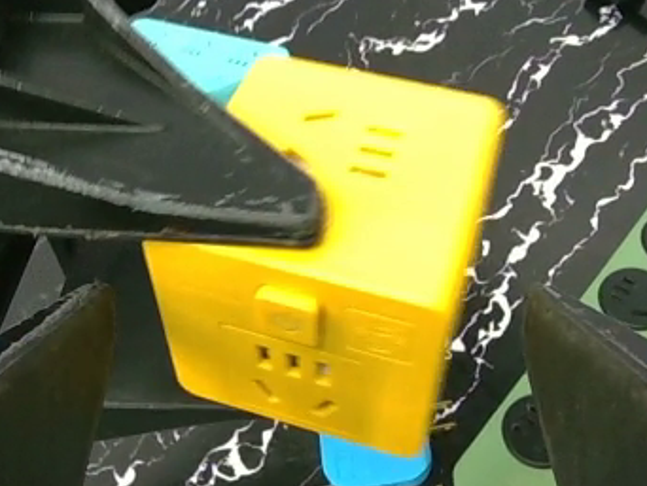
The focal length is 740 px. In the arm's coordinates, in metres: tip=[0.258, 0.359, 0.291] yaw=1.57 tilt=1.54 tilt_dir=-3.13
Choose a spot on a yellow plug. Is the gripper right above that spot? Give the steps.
Yellow plug: pixel (326, 337)
Spot straight below the gripper: (314, 305)
Offset right in the image ≈ 0.004 m
Offset up in the image ≈ -0.011 m
Image right, in the arm's axes = (cos(yaw), sin(yaw)) = (cos(1.57), sin(1.57)) = (0.001, 1.000)
Image up, in the arm's axes = (-sin(yaw), cos(yaw)) = (-1.000, 0.001)
Move = offset right × image right + offset up × image up = 0.004 × (0.001, 1.000) + (-0.011) × (-1.000, 0.001) = (0.011, 0.004) m
Target = tip + move = (0.258, 0.359) + (0.011, 0.004) = (0.269, 0.363) m
Distance to move = √(0.011² + 0.004²) = 0.012 m
Lined up (within 0.02 m)? 0.012 < 0.02, so yes
